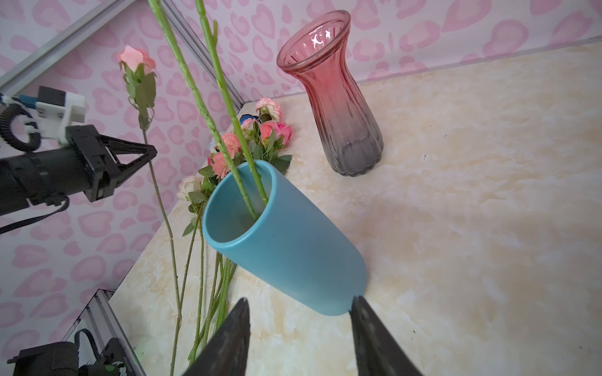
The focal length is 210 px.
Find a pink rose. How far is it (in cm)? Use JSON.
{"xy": [266, 105], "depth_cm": 55.6}
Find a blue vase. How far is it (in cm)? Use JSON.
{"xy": [293, 248], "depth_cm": 16.1}
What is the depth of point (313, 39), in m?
0.285
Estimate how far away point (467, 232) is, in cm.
26.3
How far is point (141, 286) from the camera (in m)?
0.520
